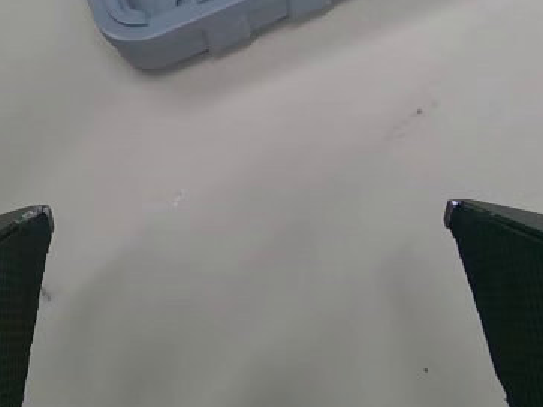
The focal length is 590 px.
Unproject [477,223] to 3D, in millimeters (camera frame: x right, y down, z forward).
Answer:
(32, 3, 98)

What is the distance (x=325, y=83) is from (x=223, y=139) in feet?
0.107

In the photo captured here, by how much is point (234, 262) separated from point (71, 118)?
66 millimetres

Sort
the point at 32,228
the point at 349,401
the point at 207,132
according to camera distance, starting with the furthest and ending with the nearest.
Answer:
the point at 207,132
the point at 349,401
the point at 32,228

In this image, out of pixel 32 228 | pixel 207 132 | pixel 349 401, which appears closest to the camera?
pixel 32 228

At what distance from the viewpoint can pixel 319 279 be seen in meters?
0.146

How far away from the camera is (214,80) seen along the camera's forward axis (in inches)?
6.68

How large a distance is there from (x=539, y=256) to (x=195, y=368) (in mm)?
86

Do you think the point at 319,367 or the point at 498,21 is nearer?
the point at 319,367

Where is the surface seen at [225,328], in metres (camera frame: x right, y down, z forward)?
(-0.011, 0.030, 0.144)

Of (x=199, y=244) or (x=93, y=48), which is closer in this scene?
(x=199, y=244)

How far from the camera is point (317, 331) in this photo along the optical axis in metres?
0.143

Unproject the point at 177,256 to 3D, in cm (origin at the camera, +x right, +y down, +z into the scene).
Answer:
(-2.4, 1.4, 15.0)

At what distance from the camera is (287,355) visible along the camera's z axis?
141mm

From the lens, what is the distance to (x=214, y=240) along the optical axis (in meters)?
0.151

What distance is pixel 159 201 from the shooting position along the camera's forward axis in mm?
156

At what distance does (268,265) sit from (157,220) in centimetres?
3.1

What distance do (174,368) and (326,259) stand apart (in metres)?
0.045

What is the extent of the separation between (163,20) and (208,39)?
1.4 centimetres

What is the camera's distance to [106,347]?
0.469 feet

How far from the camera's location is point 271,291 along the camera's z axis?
0.480ft

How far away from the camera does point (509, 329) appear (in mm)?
91
